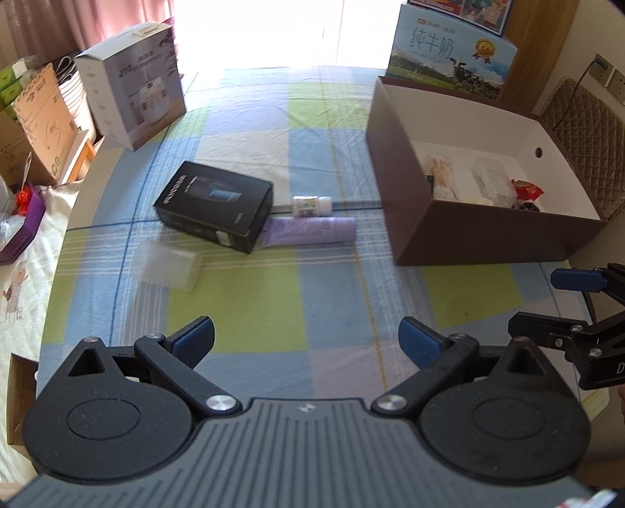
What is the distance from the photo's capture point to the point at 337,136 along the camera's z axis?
45.1cm

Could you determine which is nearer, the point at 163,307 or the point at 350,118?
the point at 163,307

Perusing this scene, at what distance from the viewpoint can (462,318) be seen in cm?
30.0

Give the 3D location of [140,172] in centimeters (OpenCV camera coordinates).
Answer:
(-25.7, -11.8, 38.6)

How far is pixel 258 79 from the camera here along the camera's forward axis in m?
0.543

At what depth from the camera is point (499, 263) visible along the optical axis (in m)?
0.337

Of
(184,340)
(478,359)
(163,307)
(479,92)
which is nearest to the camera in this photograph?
(478,359)

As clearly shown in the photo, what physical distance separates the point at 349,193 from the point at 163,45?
376 mm

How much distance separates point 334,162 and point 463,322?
282mm

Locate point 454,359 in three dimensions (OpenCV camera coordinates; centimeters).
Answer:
(4.6, 3.4, 7.9)

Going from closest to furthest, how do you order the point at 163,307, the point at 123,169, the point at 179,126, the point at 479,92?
1. the point at 163,307
2. the point at 123,169
3. the point at 179,126
4. the point at 479,92

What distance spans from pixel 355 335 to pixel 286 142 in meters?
0.306

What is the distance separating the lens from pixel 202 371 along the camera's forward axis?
0.834ft

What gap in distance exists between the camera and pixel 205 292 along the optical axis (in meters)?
0.300

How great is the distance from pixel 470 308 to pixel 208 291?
0.995ft

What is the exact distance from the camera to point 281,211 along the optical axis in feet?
1.201

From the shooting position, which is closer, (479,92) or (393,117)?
(393,117)

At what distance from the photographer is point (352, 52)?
1432mm

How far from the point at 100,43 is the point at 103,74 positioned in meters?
0.089

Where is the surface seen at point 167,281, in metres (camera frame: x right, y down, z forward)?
(-0.147, 0.033, 0.281)

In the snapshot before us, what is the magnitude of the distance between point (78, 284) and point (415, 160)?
0.420 m

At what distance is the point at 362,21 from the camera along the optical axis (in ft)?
4.116
